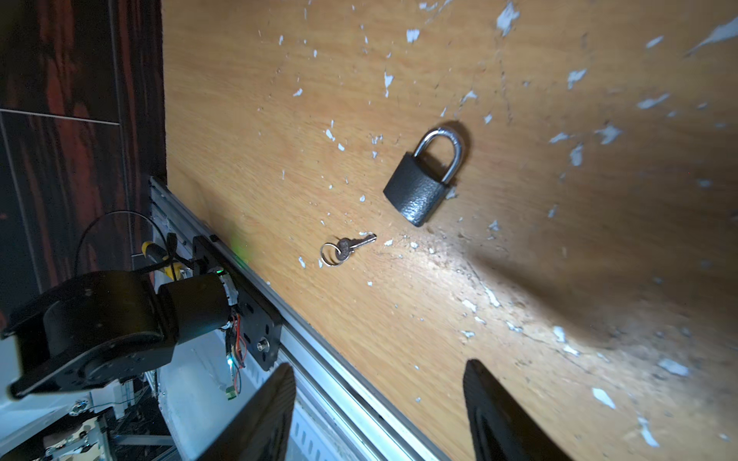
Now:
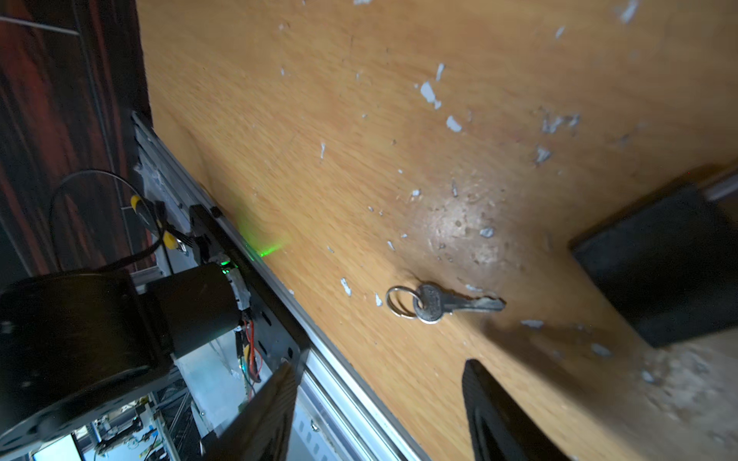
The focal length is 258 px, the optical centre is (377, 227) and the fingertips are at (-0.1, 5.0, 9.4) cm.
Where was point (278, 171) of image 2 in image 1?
[258, 194]
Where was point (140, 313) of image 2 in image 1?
[155, 302]
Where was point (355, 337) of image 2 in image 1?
[311, 300]
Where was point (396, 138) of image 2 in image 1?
[319, 159]
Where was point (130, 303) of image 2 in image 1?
[150, 297]
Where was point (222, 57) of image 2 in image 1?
[223, 129]
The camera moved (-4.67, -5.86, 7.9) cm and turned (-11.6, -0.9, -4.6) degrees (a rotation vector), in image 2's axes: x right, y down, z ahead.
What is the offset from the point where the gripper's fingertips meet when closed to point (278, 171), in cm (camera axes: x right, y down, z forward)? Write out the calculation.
Match in image 1: (258, 194)
Lens distortion: small
With the camera's turn undone = (258, 194) rotated by (11.6, 0.9, 4.6) degrees = (262, 129)
Disparity in y = 129 - 171 = -42 px
Pixels from centre = 129 - 227 = -98 px
Depth = (focal length × move down - pixels from centre × move ahead) / disparity = (258 × (-5.86) - (-98) × 7.9) / (-42) = (-1511.88 - (-774.2)) / (-42) = -737.68 / (-42) = 17.6 cm
Right of the camera ≈ -6.7 cm
Down from the camera ≈ -3.5 cm
From the fingertips = (right, down, depth) - fingertips = (-6.7, -3.5, 17.6) - (-0.1, 5.0, 9.4) = (-6.6, -8.5, 8.2) cm
Between the fingers? no
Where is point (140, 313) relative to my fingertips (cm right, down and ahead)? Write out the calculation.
Match in image 1: (155, 302)
Lens distortion: small
With the camera's turn undone = (155, 302) rotated by (11.6, 0.9, 4.6) degrees = (165, 230)
Disparity in y = 230 - 313 = -83 px
Pixels from centre = 230 - 227 = 3 px
Depth = (focal length × move down - pixels from centre × move ahead) / disparity = (258 × (-5.86) - 3 × 7.9) / (-83) = (-1511.88 - 23.7) / (-83) = -1535.58 / (-83) = 18.5 cm
Right of the camera ≈ -17.1 cm
Down from the camera ≈ 5.8 cm
From the fingertips = (right, down, depth) - fingertips = (-17.1, 5.8, 18.5) - (-0.1, 5.0, 9.4) = (-17.0, 0.8, 9.1) cm
Between the fingers? no
